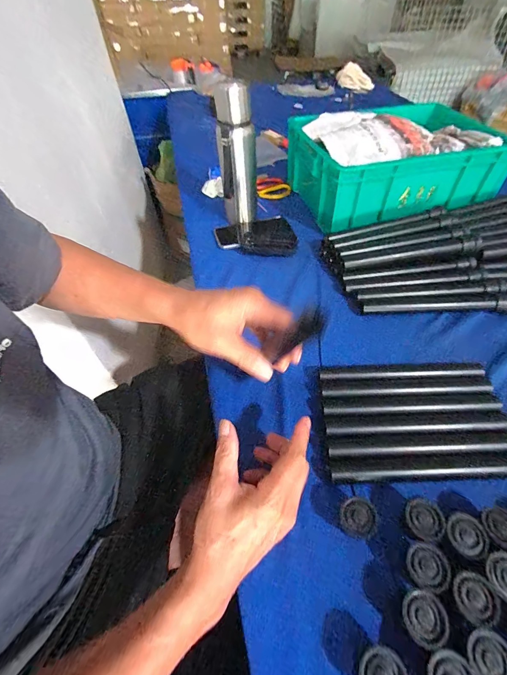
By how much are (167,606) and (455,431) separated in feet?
1.116

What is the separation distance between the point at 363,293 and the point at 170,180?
106.5 centimetres

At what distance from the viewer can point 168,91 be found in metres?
1.442

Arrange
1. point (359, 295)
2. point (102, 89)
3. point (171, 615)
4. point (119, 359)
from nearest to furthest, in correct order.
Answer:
point (171, 615) < point (359, 295) < point (119, 359) < point (102, 89)

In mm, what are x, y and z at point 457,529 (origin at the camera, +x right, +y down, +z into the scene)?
(191, 179, 280)

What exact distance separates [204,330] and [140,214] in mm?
1230

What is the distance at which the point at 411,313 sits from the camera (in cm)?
48.9

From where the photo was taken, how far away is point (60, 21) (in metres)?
0.870

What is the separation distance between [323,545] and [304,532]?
0.021 metres

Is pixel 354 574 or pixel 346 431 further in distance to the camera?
pixel 346 431

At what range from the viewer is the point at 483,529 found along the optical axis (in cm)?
27.8

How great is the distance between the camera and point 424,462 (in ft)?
1.092

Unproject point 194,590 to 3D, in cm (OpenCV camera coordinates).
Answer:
(-4.6, 20.2, 24.9)

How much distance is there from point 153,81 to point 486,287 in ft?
5.991

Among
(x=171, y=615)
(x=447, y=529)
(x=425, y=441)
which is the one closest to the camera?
(x=171, y=615)

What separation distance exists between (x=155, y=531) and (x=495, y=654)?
36.2 cm

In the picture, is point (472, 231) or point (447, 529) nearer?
point (447, 529)

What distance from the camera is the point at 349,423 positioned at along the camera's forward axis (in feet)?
1.206

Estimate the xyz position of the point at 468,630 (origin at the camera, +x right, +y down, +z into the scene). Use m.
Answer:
(0.169, 0.229, 0.235)

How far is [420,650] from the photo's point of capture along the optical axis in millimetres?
233

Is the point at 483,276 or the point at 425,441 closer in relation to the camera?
the point at 425,441

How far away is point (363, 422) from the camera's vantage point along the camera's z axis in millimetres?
368

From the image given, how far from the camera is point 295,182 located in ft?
2.527
